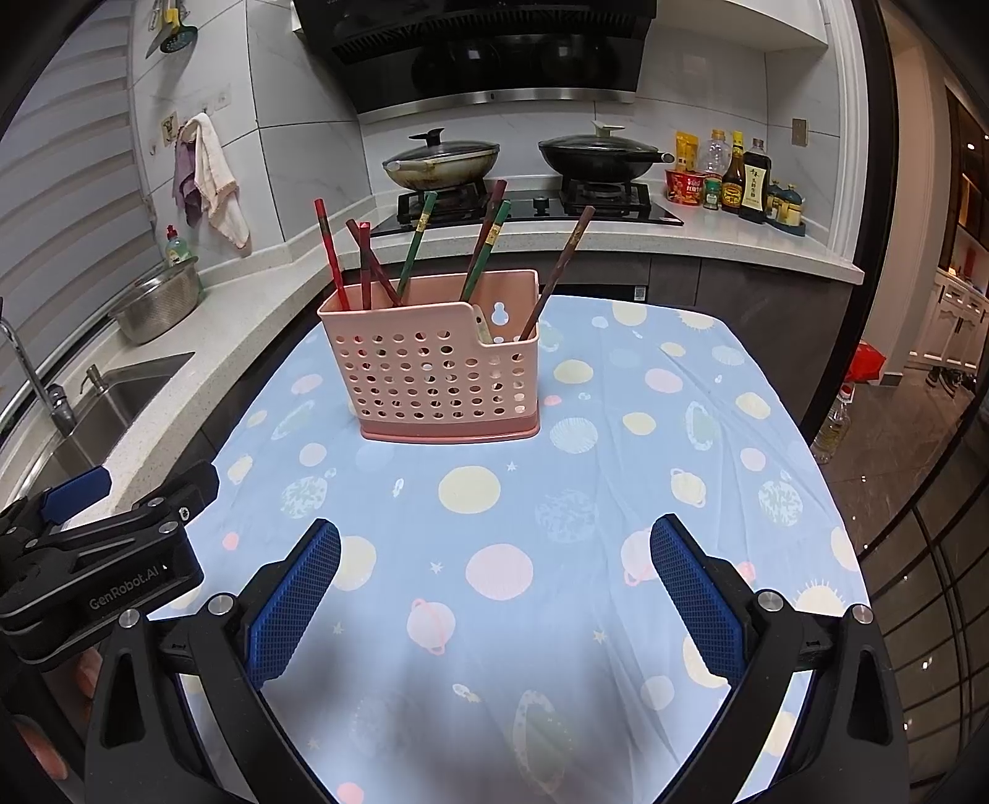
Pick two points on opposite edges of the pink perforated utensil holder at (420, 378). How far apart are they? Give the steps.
Actual span ≈ 16.0 cm
Opposite edges: (427, 276), (437, 442)
Span in the image = √((437 − 427)² + (442 − 276)²) = 166 px
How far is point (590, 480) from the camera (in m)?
0.323
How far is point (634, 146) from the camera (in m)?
0.734
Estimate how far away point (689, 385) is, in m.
0.409
